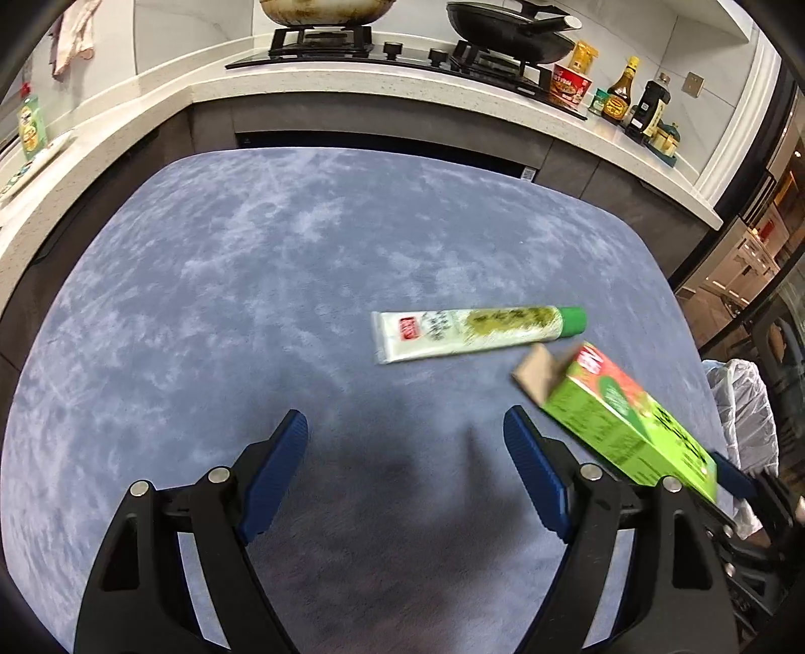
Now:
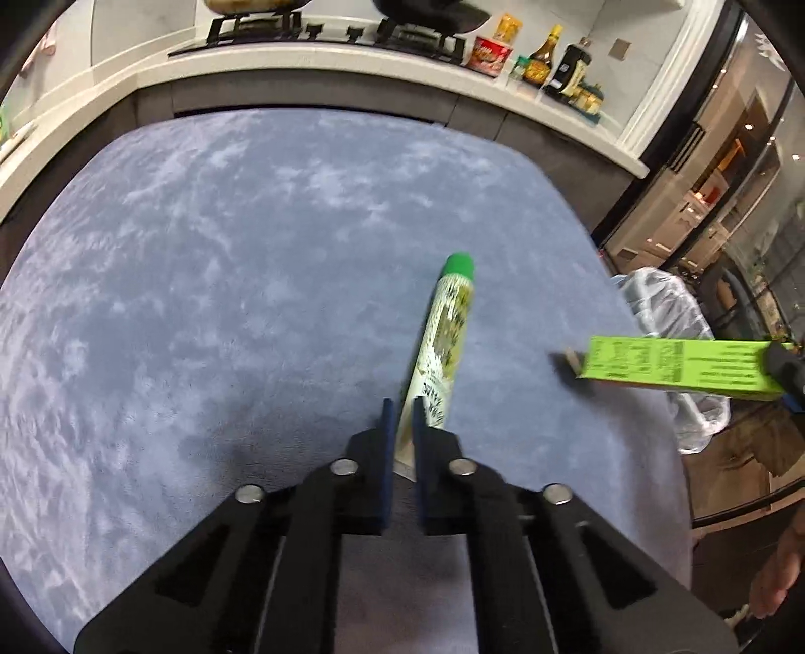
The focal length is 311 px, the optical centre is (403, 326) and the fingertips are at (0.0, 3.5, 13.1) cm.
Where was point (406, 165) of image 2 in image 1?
[536, 256]
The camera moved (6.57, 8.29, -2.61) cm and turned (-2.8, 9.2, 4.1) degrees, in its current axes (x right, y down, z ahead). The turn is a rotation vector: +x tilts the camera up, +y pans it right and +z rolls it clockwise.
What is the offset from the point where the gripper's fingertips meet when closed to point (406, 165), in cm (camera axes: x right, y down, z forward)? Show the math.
In image 1: (536, 256)
Lens distortion: too large to triangulate
Depth: about 28.2 cm
Right of the camera: about 0.3 cm
Down from the camera: about -16.2 cm
Offset = (right, down, depth) - fingertips = (0.3, -16.2, 28.2) - (0.0, 3.5, 13.1) = (0.3, -19.7, 15.1) cm
Would the fingertips close on that exact spot? no
